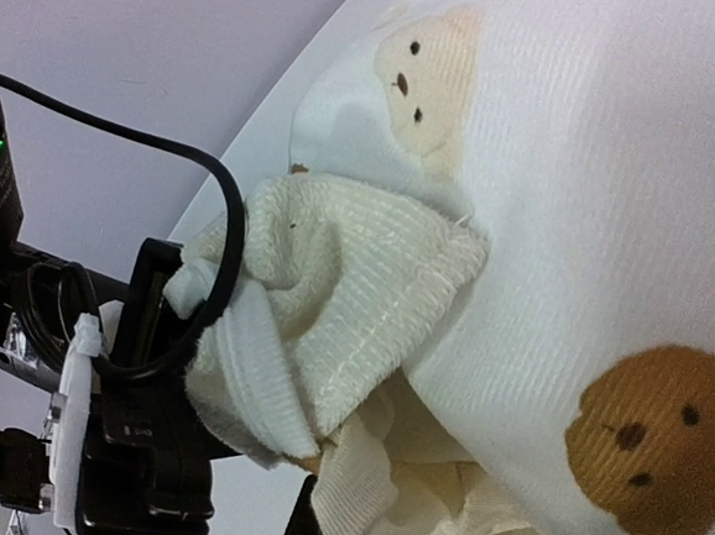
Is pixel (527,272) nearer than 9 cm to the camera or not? Yes
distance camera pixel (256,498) 30.0 cm.
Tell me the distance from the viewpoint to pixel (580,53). The camera is 5.8 cm from pixel (580,53).
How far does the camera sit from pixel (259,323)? That's 8.8 cm.
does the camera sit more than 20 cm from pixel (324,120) No
